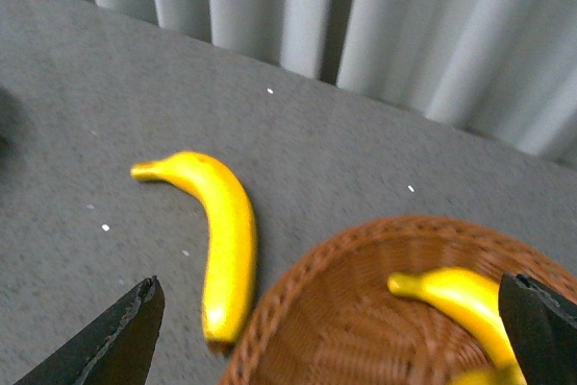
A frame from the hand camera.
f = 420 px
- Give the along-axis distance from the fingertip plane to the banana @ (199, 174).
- 0.237 m
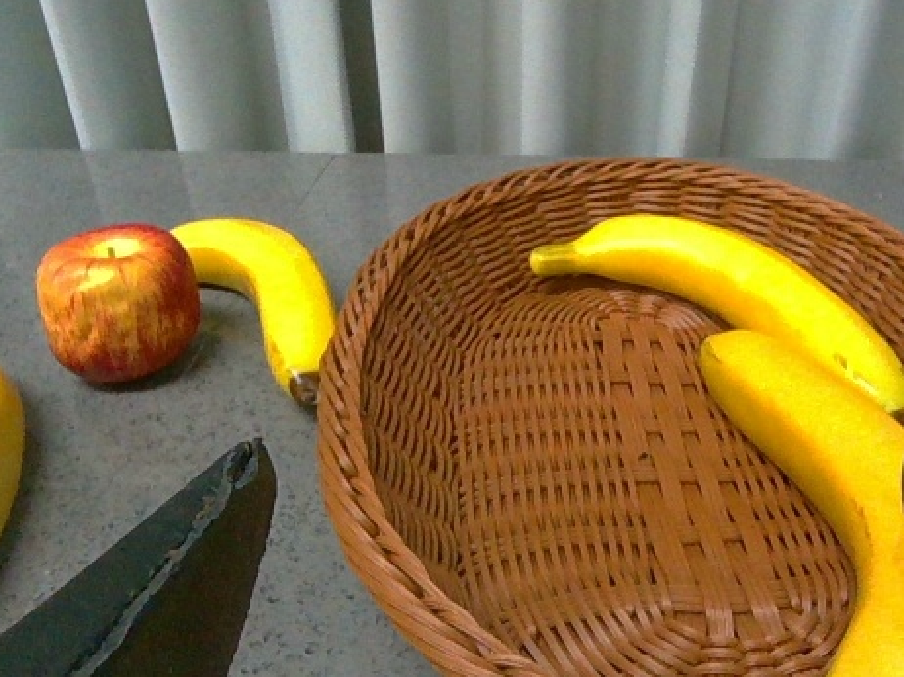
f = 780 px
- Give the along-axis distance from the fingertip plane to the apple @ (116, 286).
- 0.214 m
